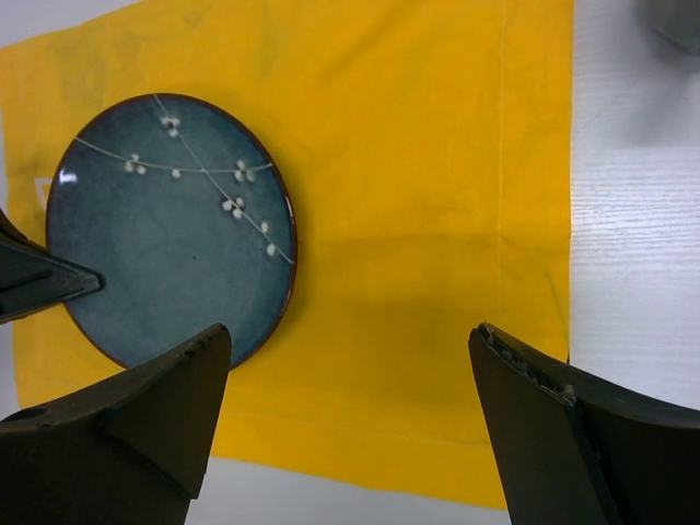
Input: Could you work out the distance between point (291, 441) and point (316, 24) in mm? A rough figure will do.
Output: The actual distance between point (291, 441) and point (316, 24) is close to 290 mm.
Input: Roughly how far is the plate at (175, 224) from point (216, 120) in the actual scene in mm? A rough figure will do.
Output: As the crow flies, the plate at (175, 224) to point (216, 120) is 88 mm.
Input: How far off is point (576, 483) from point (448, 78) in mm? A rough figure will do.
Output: The vector from point (448, 78) to point (576, 483) has a length of 235 mm.
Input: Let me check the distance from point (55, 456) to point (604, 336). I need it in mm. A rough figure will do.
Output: The vector from point (55, 456) to point (604, 336) has a length of 255 mm.
